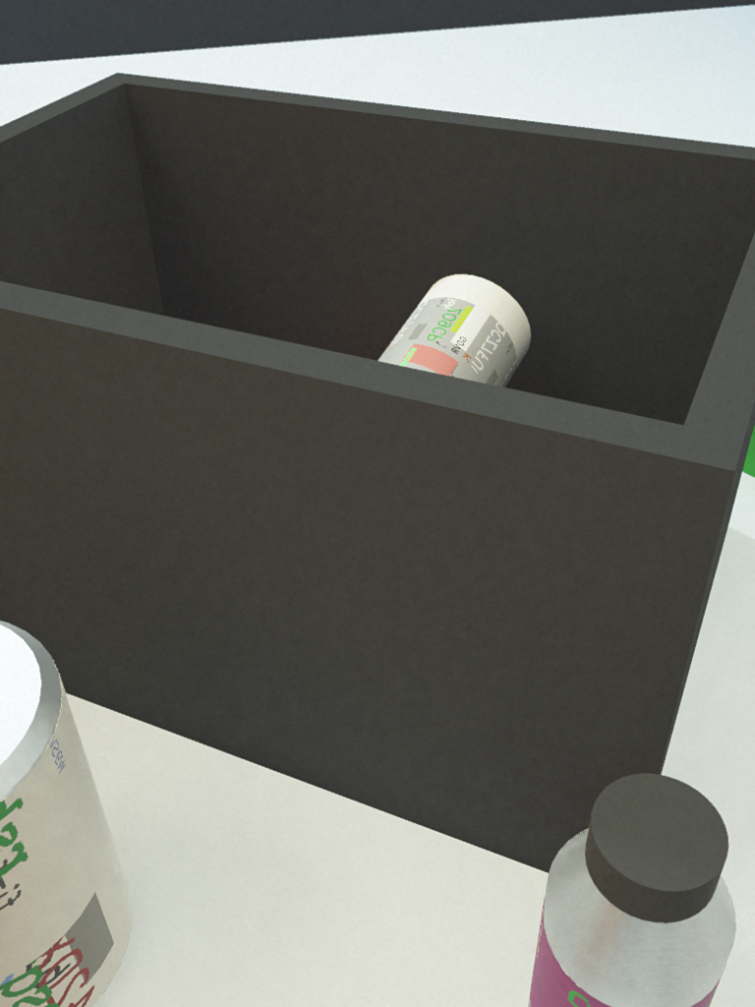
Prompt: Does pixel <196, 475> fall at a range of less than 20 centimetres from the camera?
Response: No.

Prompt: Ranking pixel <635, 524> and pixel <421, 699> by distance from the camera, which comes out farther? Answer in a sentence.
Response: In terms of distance to the camera, between pixel <635, 524> and pixel <421, 699> the larger belongs to pixel <421, 699>.

Prompt: At what distance from the camera does the bottle @ <637, 903> appear? [centimeters] Answer in a sentence.
Response: The bottle @ <637, 903> lies at roughly 21.8 centimetres from the camera.

Prompt: For my depth test, please say which of pixel <259, 2> and pixel <453, 482> is the farther object. Answer in a sentence.
Response: Between pixel <259, 2> and pixel <453, 482>, the object deeper in the scene is pixel <259, 2>.

Prompt: What's the distance to pixel <59, 389> from the camera position? [centimeters] Answer in a sentence.
Response: The depth of pixel <59, 389> is 28.5 centimetres.

